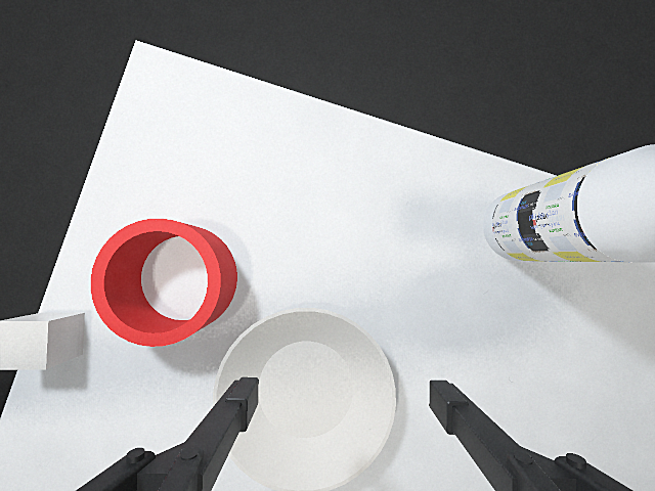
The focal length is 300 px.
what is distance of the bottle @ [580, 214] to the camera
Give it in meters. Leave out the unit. 0.181
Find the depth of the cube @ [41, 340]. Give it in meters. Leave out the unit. 0.233
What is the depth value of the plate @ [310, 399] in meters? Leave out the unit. 0.270
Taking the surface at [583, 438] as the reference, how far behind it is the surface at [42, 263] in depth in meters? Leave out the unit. 0.809
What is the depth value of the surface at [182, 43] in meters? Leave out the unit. 1.142
